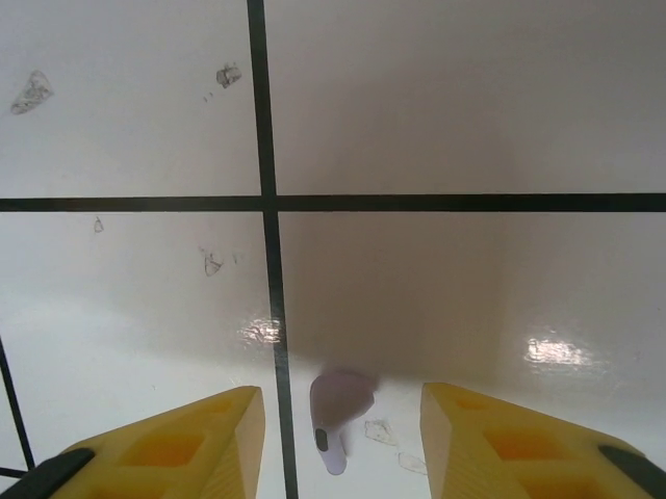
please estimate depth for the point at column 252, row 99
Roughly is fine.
around 0.10 m
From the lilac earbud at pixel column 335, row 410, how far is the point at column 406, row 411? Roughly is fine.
around 0.02 m
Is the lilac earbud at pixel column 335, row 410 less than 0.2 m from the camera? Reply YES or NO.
YES
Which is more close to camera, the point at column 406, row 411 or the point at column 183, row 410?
the point at column 183, row 410
